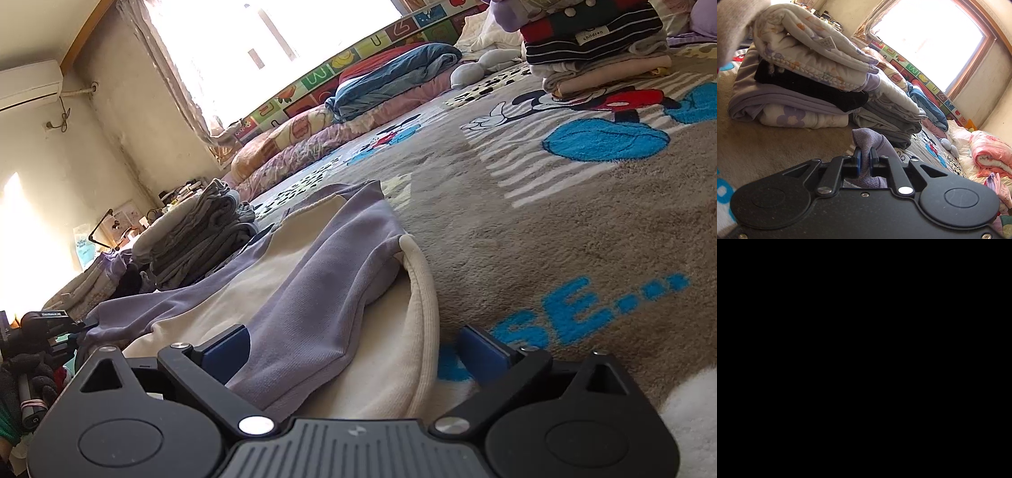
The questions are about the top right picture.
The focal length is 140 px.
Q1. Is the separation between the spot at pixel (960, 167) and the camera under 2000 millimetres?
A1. yes

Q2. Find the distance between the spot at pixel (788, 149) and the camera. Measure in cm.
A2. 18.0

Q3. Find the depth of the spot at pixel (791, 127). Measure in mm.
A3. 217

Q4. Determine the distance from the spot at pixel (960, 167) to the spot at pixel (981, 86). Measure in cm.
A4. 133.2

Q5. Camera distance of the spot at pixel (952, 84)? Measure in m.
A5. 1.573

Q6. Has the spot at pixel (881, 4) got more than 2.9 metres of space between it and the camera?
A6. no

